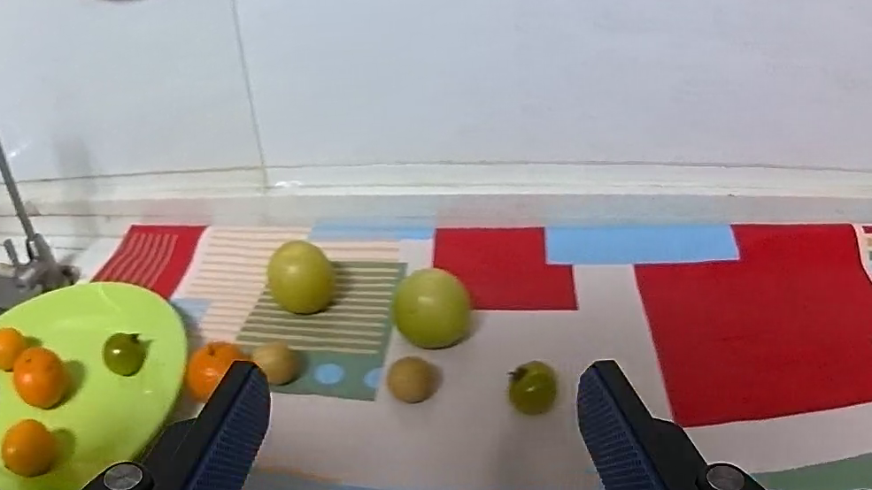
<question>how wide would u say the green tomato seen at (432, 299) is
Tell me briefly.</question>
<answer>Close to 4.7 centimeters.</answer>
